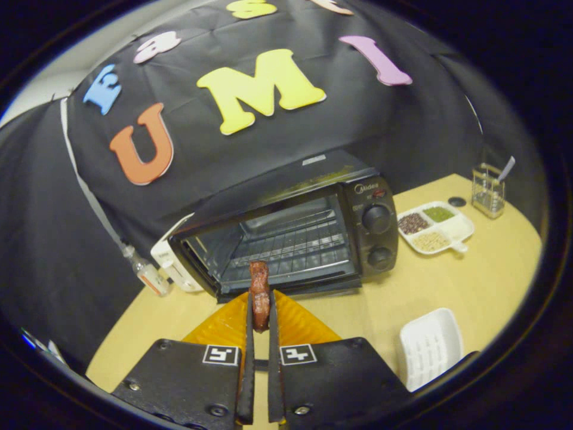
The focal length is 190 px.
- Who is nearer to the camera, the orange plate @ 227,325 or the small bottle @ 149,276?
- the orange plate
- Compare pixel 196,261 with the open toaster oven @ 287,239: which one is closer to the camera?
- pixel 196,261
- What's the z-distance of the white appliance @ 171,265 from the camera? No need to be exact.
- 353 mm
